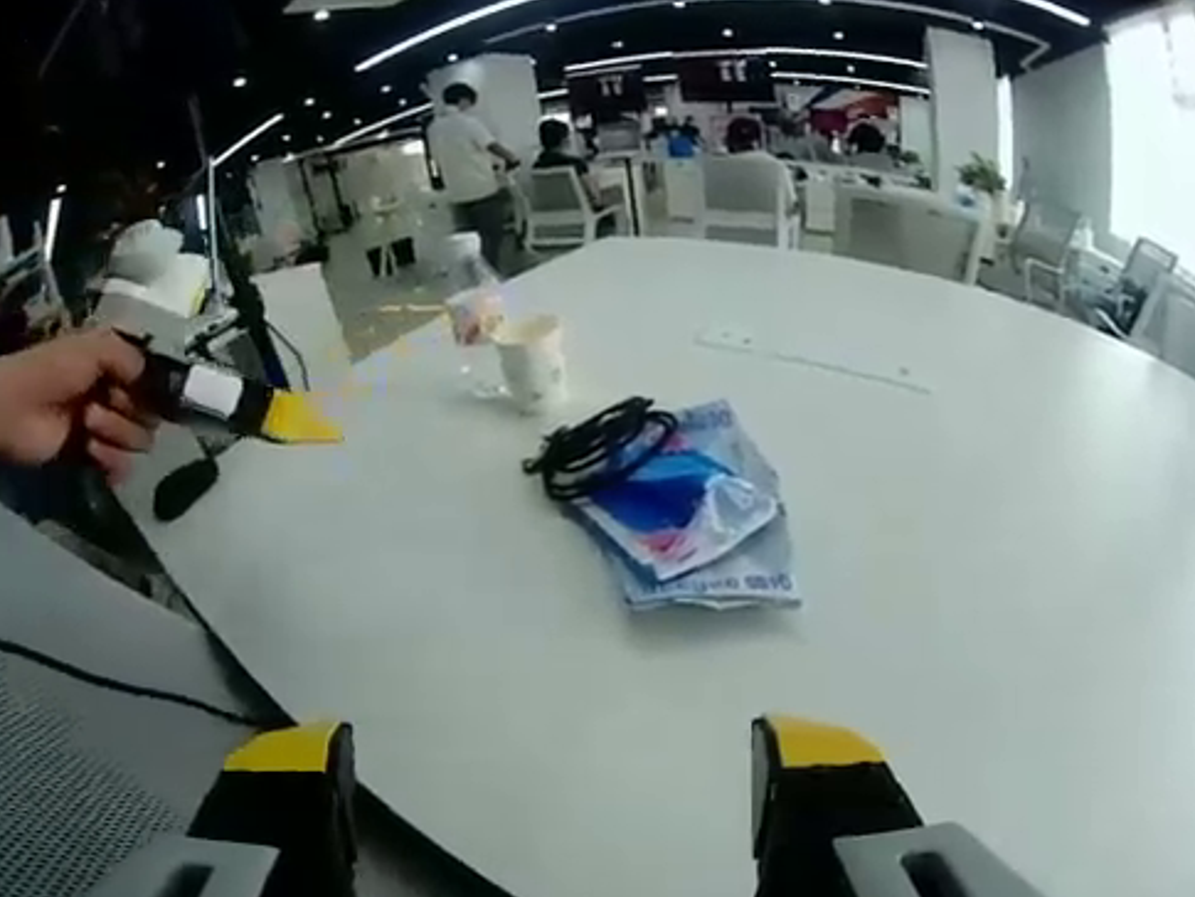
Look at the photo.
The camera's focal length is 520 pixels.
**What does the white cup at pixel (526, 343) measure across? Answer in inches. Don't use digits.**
Two inches.

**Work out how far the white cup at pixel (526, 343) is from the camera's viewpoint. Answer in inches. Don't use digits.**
Eighteen inches.

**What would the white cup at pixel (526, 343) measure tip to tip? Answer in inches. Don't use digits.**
Four inches.

